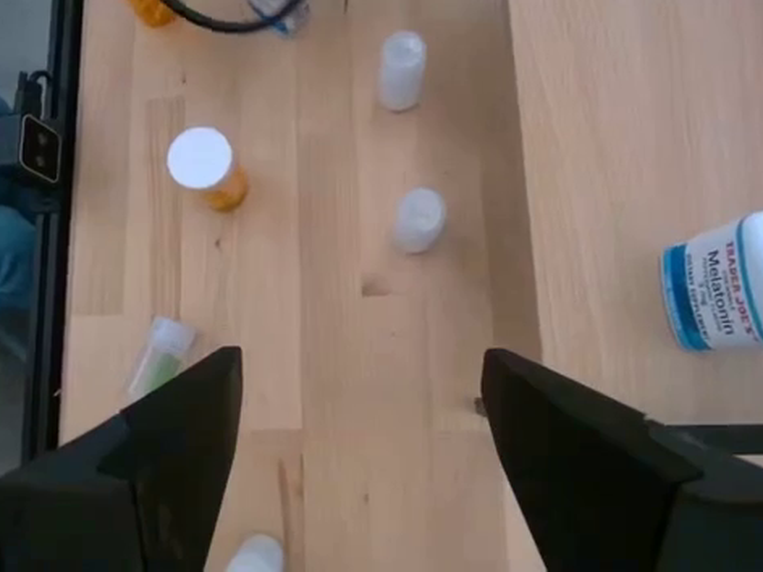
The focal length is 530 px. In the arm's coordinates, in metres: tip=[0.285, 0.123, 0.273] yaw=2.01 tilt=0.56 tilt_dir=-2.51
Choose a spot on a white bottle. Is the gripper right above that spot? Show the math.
White bottle: pixel (747, 275)
Where the gripper would land: (377, 379)
Error right in the image ≈ 0.131 m
Error up in the image ≈ 0.034 m
Image right, in the arm's axes = (cos(yaw), sin(yaw)) = (cos(2.01), sin(2.01)) = (-0.425, 0.905)
Image up, in the arm's axes = (-sin(yaw), cos(yaw)) = (-0.905, -0.425)
Move = error right * image right + error up * image up = 0.131 * (-0.425, 0.905) + 0.034 * (-0.905, -0.425) = (-0.086, 0.104) m
New position = tip + move = (0.285, 0.123) + (-0.086, 0.104) = (0.199, 0.227) m
Length of the move = sqrt((-0.086)^2 + 0.104^2) = 0.135 m
Lined up (within 0.02 m)? 0.135 >= 0.02, so no
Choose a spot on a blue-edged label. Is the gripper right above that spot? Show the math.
Blue-edged label: pixel (705, 275)
Where the gripper would land: (377, 379)
Error right in the image ≈ 0.131 m
Error up in the image ≈ 0.039 m
Image right, in the arm's axes = (cos(yaw), sin(yaw)) = (cos(2.01), sin(2.01)) = (-0.425, 0.905)
Image up, in the arm's axes = (-sin(yaw), cos(yaw)) = (-0.905, -0.425)
Move = error right * image right + error up * image up = 0.131 * (-0.425, 0.905) + 0.039 * (-0.905, -0.425) = (-0.091, 0.102) m
New position = tip + move = (0.285, 0.123) + (-0.091, 0.102) = (0.194, 0.225) m
Length of the move = sqrt((-0.091)^2 + 0.102^2) = 0.137 m
Lined up (within 0.02 m)? 0.137 >= 0.02, so no
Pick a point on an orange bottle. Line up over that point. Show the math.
Orange bottle: pixel (162, 16)
Where the gripper would land: (377, 379)
Error right in the image ≈ -0.173 m
Error up in the image ≈ 0.301 m
Image right, in the arm's axes = (cos(yaw), sin(yaw)) = (cos(2.01), sin(2.01)) = (-0.425, 0.905)
Image up, in the arm's axes = (-sin(yaw), cos(yaw)) = (-0.905, -0.425)
Move = error right * image right + error up * image up = -0.173 * (-0.425, 0.905) + 0.301 * (-0.905, -0.425) = (-0.199, -0.284) m
New position = tip + move = (0.285, 0.123) + (-0.199, -0.284) = (0.086, -0.161) m
Length of the move = sqrt((-0.199)^2 + (-0.284)^2) = 0.347 m
Lined up before moving (within 0.02 m)? 0.347 >= 0.02, so no
